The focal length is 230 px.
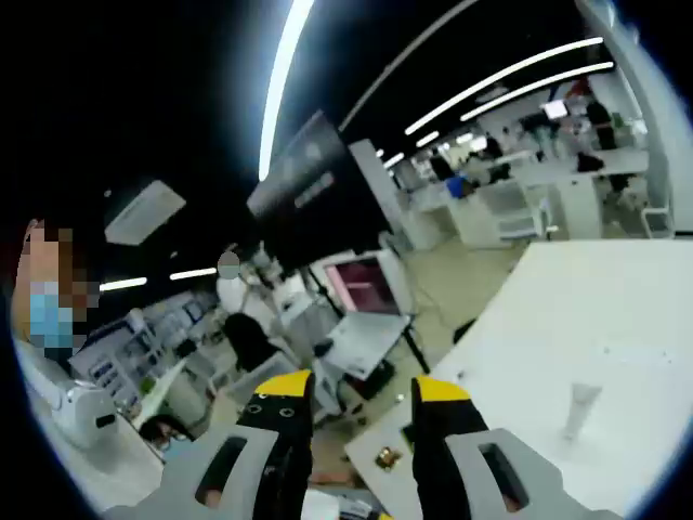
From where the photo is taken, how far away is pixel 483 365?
53.9 cm

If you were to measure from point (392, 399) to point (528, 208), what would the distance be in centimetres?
180.5

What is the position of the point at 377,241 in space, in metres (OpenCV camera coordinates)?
(0.040, -0.071, 0.556)

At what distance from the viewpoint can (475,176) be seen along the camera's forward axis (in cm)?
237.3

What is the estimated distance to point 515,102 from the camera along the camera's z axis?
2773 mm

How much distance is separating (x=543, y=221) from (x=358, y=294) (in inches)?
65.72

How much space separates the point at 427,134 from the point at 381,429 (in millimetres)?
5340

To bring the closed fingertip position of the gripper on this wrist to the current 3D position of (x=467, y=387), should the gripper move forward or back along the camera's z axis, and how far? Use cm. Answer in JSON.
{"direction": "forward", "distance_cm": 38.0}

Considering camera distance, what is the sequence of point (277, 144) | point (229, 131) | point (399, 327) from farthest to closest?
point (277, 144), point (229, 131), point (399, 327)

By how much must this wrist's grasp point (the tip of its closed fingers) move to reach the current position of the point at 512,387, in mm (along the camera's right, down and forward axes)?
(360, 231, 290)

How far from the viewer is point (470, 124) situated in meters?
3.686

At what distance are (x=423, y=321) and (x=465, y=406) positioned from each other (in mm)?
2173

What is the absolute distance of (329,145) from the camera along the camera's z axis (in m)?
0.489

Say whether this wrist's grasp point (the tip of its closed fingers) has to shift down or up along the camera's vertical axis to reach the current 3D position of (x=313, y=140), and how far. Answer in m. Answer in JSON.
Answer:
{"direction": "up", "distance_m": 0.385}

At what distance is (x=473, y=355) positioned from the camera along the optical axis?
23.28 inches

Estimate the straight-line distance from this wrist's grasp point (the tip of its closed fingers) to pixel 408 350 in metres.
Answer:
1.884

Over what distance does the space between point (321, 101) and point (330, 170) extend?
294.7 centimetres

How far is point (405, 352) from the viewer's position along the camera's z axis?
72.57 inches

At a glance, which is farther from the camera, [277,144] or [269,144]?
[277,144]

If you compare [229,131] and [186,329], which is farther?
[186,329]

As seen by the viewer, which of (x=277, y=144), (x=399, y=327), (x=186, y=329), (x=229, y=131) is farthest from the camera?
(x=186, y=329)

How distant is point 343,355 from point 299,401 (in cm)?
71.2

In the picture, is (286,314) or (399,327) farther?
(286,314)

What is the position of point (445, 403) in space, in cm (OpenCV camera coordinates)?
(3.3, 5.3, 7.5)

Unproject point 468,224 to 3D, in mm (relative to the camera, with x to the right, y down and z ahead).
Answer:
(1350, -574, 2633)

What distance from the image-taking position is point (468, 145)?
12.765 ft

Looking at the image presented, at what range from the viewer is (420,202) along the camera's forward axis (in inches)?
131.97
